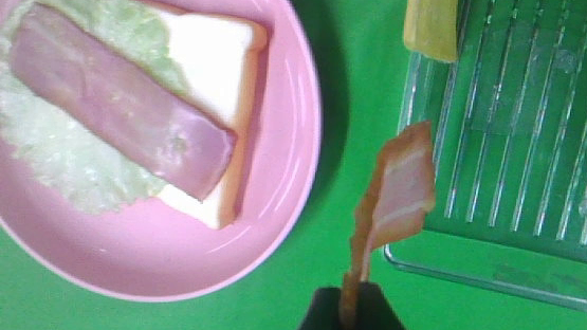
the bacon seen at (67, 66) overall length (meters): 0.126
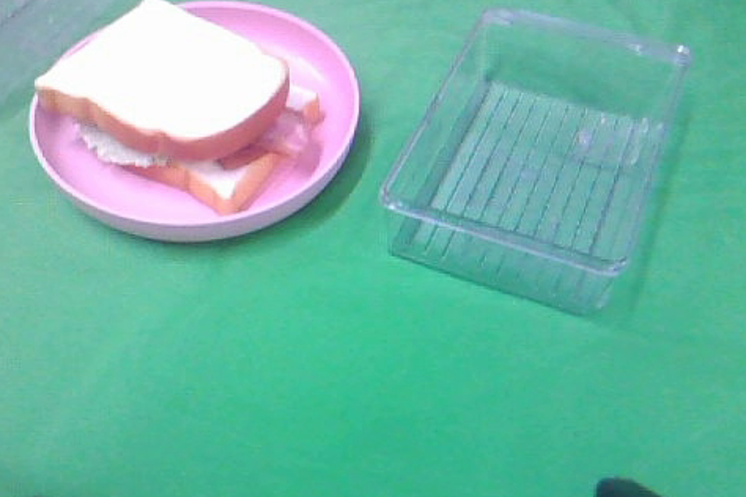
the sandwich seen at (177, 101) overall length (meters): 0.151
